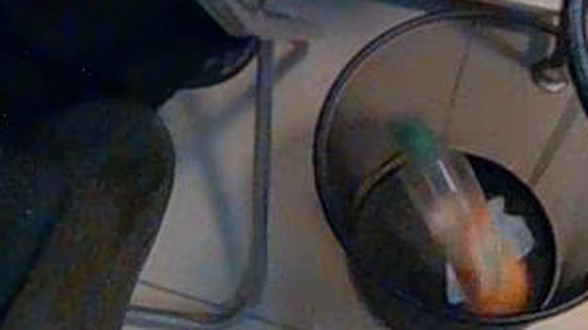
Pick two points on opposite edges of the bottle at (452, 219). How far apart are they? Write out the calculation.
True span ≈ 5.6 cm
Endpoints: (430, 231), (484, 203)
Span in pixels = √((484 - 430)² + (231 - 203)²) = 61 px
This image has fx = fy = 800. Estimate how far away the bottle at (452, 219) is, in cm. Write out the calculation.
Depth = focal length · true span / span in pixels = 800 · 5.6 / 61 = 73.4 cm
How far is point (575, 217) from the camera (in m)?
0.704
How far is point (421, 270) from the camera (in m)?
0.743
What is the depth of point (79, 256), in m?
0.073
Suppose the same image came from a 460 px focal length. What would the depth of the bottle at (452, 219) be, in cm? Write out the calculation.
Depth = focal length · true span / span in pixels = 460 · 5.6 / 61 = 42.2 cm
